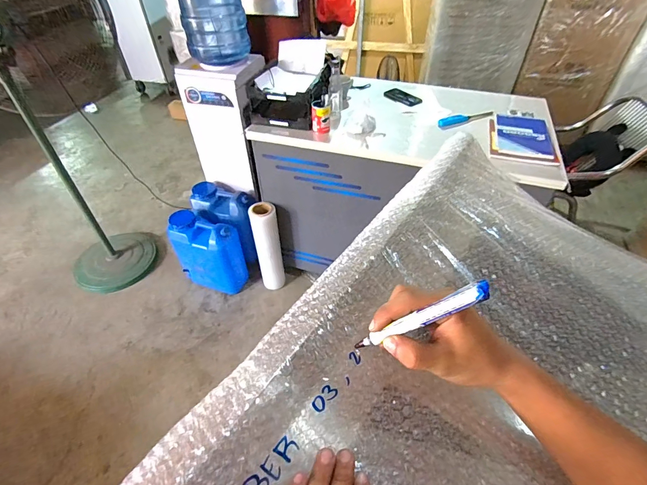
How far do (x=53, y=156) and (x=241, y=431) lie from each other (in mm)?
1662

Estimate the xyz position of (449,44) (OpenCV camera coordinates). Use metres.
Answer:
(0.837, -1.314, 2.285)

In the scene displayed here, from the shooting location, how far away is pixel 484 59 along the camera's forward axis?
7.543 ft

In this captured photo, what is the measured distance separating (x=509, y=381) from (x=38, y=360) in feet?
6.272

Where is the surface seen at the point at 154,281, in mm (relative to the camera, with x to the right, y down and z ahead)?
(-904, 209, 1842)

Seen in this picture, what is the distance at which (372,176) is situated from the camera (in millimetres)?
1271

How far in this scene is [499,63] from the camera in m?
2.297

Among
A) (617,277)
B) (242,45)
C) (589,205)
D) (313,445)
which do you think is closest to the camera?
(313,445)

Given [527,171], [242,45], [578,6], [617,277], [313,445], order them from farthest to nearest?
1. [578,6]
2. [242,45]
3. [527,171]
4. [617,277]
5. [313,445]

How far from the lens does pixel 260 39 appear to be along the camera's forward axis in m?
1.848

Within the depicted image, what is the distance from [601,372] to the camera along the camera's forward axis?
15.14 inches

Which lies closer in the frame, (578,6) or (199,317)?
(199,317)

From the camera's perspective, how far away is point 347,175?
1.312 m

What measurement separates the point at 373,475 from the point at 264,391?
0.117 metres

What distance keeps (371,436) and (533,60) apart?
108.67 inches

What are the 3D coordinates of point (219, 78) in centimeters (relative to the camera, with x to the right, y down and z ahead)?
(-42.2, -66.5, 139.2)

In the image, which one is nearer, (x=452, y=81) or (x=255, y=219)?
(x=255, y=219)

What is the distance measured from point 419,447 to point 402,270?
0.592 feet

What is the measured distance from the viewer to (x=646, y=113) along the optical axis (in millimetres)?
1617

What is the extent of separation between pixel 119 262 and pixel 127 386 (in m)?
0.711

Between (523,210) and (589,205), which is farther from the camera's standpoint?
(589,205)

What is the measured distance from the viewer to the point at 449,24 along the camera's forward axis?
220.1 centimetres

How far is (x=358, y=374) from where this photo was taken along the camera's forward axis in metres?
0.329
